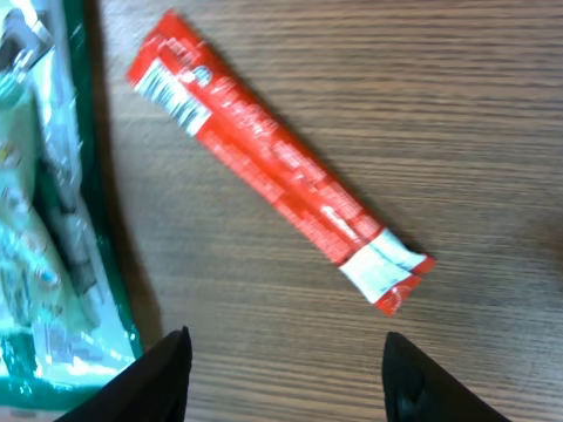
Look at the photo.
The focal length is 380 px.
is the robot hand on the right or left of the red snack packet in this shot?

right

As seen in the frame, on which horizontal side of the small barcode are the fingertips?

right

The gripper should steer clear of the small barcode. Does that mean moving down or up in the image?

down

Does a forward move of 7.2 inches take the gripper's fingertips past the red snack packet?

yes

